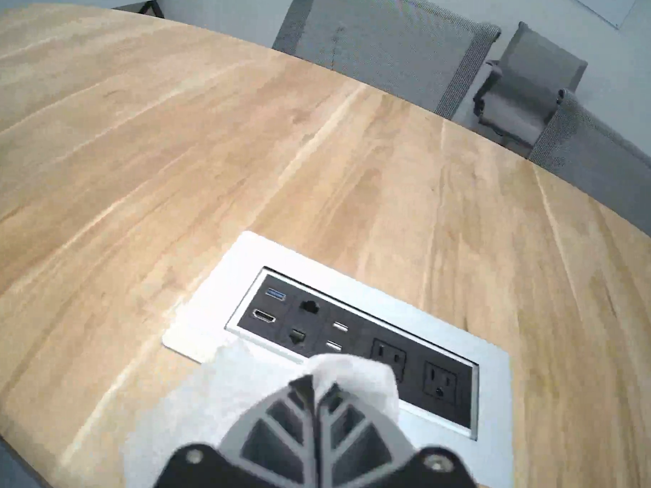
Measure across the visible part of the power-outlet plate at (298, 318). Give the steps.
Physical size ~ 18.4 cm
Edges: (250, 295), (477, 403)
Size in the image = sqrt((477 - 250)**2 + (403 - 295)**2) = 251 px
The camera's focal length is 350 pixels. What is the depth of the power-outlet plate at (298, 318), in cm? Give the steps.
Distance = focal length * physical size / size in the image = 350 * 18.4 / 251 = 25.7 cm
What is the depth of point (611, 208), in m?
0.656
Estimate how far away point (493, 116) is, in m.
1.597
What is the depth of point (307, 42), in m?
0.776
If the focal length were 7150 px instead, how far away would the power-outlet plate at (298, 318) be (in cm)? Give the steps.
Distance = focal length * physical size / size in the image = 7150 * 18.4 / 251 = 524.1 cm
